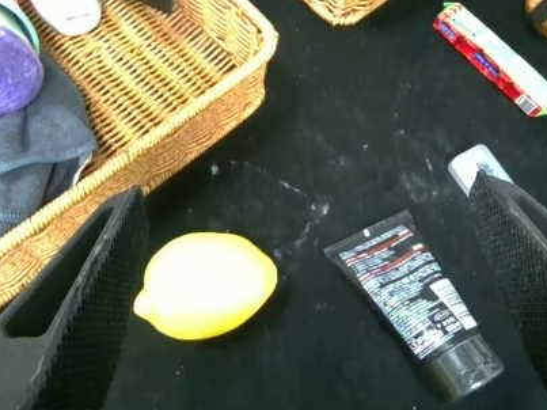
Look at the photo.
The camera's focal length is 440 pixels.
Input: The lemon seen at (x=205, y=284): more than 11 centimeters from the lens or not?
Output: yep
Input: Range to the tube seen at (x=417, y=303)? (in cm)
Output: 29.2 centimeters
Input: What's the distance to the spot at (x=386, y=154) from the camera position? (in cm)
Output: 36.6 centimeters
Input: Find the distance between the spot at (x=483, y=40) and the camera. (in cm)
Output: 39.7 centimeters
Input: is the spot at (x=182, y=101) nearer to camera compared to the spot at (x=292, y=397)
Output: nope
Input: What's the distance from my viewpoint to the spot at (x=498, y=409)? (in cm)
Output: 30.6 centimeters
